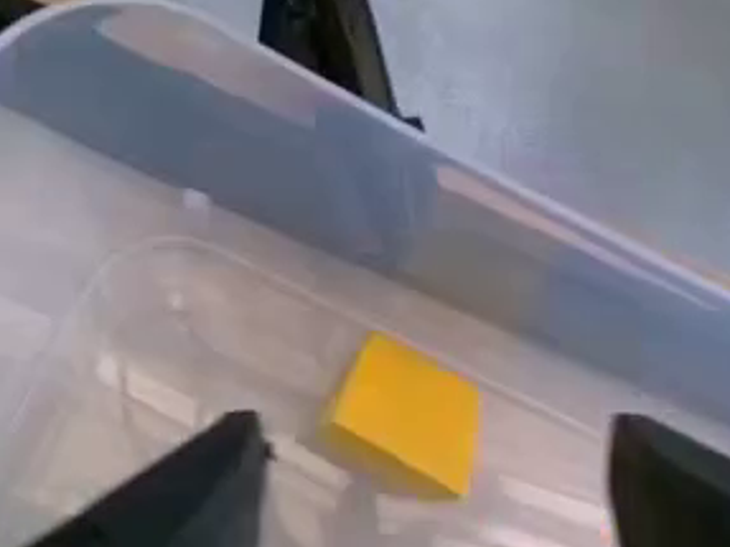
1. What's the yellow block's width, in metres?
0.035
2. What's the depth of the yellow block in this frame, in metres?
0.191
